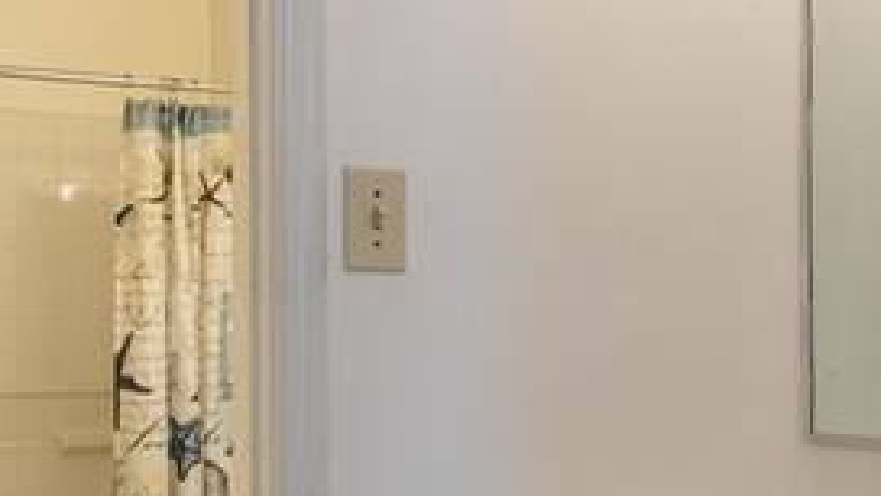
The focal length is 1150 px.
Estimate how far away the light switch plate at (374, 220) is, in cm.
135.1
